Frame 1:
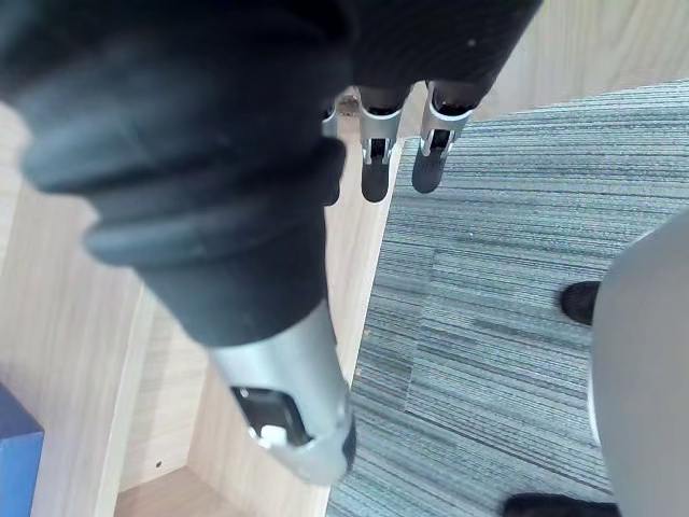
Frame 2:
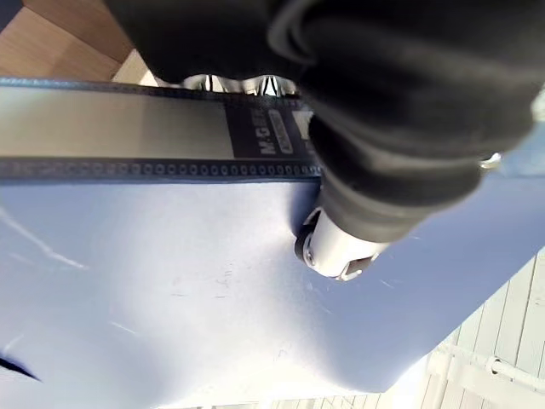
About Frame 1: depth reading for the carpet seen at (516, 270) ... 547 mm
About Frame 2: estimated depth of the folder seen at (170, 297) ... 116 mm
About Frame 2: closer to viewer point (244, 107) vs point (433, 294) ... point (244, 107)
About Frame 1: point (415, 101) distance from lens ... 527 mm
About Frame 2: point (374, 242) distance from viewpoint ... 74 mm
